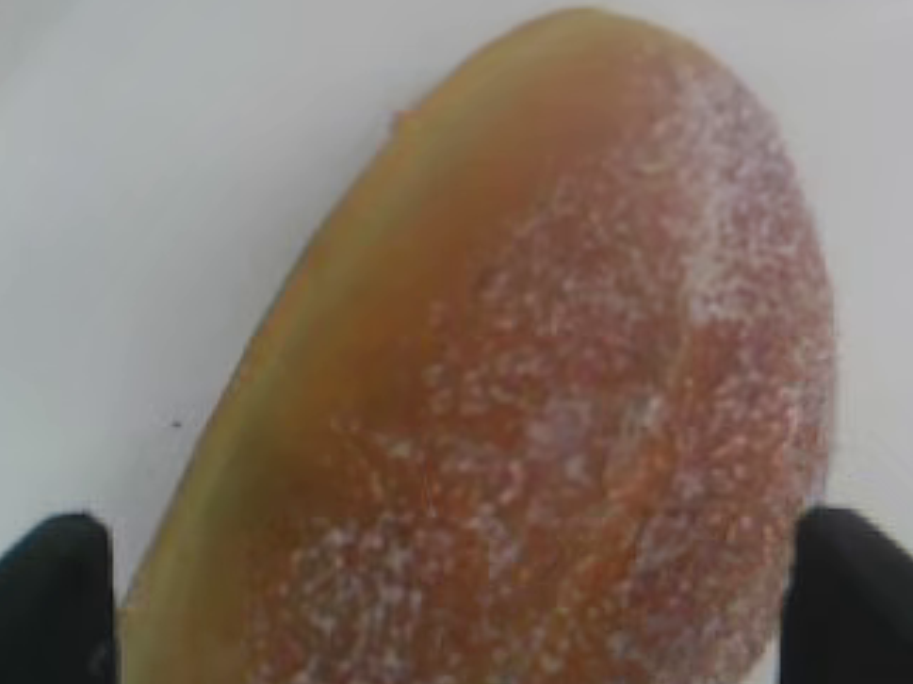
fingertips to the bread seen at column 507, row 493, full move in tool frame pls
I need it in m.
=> Roughly 0.006m to the right, 0.001m up and 0.017m forward.
